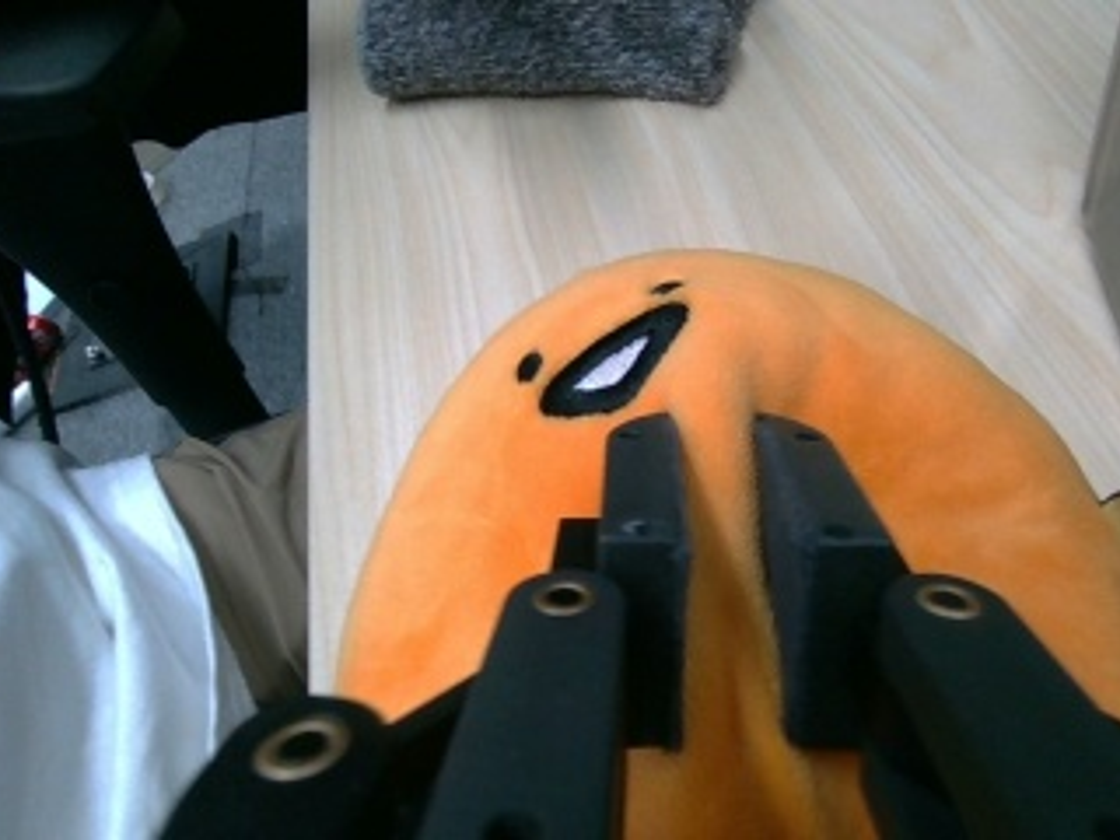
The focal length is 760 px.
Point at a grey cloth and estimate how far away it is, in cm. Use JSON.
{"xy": [551, 47], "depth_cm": 28.8}
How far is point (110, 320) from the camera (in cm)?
43.8
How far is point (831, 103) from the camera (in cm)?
27.2
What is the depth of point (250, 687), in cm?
30.3
